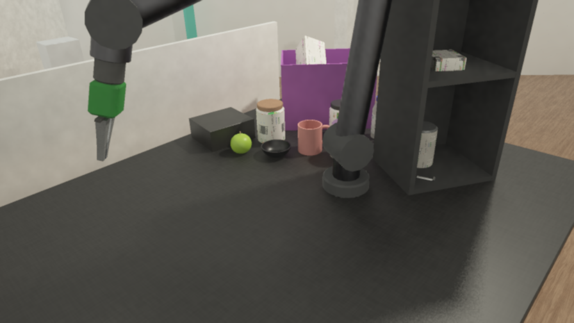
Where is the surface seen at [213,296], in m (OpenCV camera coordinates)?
(-0.133, 0.243, 0.755)

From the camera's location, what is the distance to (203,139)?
4.247ft

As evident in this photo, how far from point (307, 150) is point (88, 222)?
605 millimetres

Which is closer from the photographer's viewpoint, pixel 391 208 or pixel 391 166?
pixel 391 208

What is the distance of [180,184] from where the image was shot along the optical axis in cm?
110.4

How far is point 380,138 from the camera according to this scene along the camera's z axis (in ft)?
3.718

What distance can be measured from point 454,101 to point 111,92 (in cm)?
89.7

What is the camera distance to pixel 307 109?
136.2 cm

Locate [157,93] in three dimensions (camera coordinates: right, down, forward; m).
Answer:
(-0.442, -0.231, 1.436)

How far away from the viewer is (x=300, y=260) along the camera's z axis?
32.77 inches

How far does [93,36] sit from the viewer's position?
0.689m

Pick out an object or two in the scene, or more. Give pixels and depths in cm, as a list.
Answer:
- jar (270, 120): 125.6 cm
- bowl (276, 147): 126.5 cm
- box (220, 127): 126.3 cm

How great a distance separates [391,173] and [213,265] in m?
0.532

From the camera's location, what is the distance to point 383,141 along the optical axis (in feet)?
3.678

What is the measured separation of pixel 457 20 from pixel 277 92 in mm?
936

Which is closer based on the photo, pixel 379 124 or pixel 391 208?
pixel 391 208

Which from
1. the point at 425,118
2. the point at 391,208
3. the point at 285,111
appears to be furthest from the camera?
the point at 285,111

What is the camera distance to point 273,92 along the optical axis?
1.861 meters
